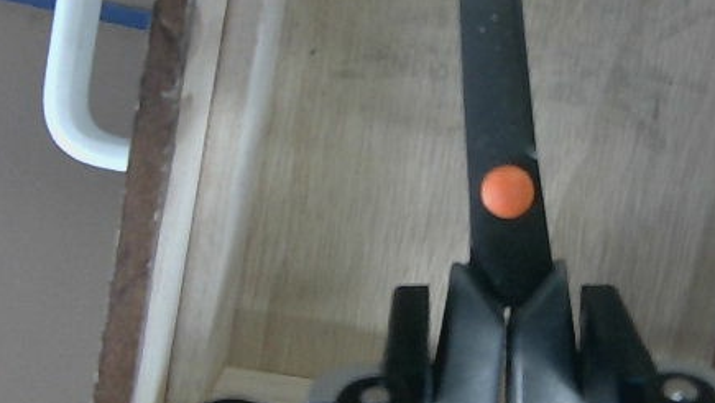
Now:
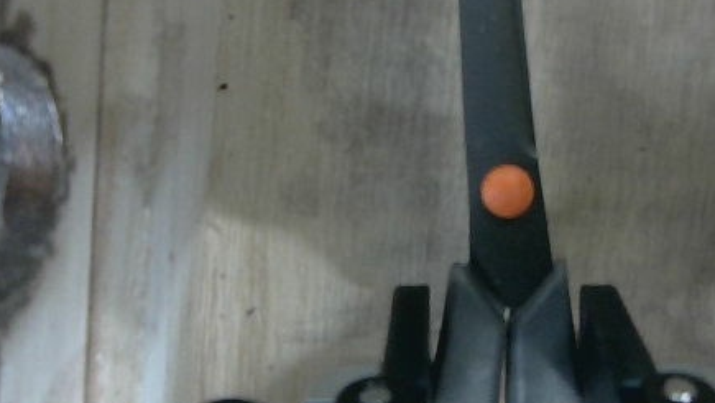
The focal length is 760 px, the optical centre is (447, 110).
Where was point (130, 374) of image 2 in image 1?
[249, 43]
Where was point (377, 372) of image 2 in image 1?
on the gripper
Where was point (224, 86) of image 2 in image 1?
out of view
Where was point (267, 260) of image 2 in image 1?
[329, 15]
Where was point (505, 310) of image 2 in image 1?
moved
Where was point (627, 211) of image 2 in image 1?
[577, 1]
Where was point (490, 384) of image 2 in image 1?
moved
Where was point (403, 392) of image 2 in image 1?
on the gripper
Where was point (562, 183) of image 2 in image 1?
out of view
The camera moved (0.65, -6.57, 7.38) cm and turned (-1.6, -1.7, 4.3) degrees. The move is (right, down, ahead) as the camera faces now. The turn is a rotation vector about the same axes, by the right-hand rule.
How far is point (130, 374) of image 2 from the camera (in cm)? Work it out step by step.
Match in image 1: (249, 43)
Lens distortion: small
Without the rotation = (249, 43) rotated by (1.6, 1.7, -4.3) degrees = (267, 36)
Shift in y = 36 - 374 = -338 px
Pixels from centre = 36 - 110 = -74 px
Depth = (focal length * move down - pixels from centre * move ahead) / shift = (760 * (-6.57) - (-74) * 7.38) / (-338) = (-4993.2 - (-546.12)) / (-338) = -4447.08 / (-338) = 13.2 cm
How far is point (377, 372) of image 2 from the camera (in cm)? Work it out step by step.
Match in image 1: it moves with the camera, so can't triangulate
Depth ~ 12.4 cm
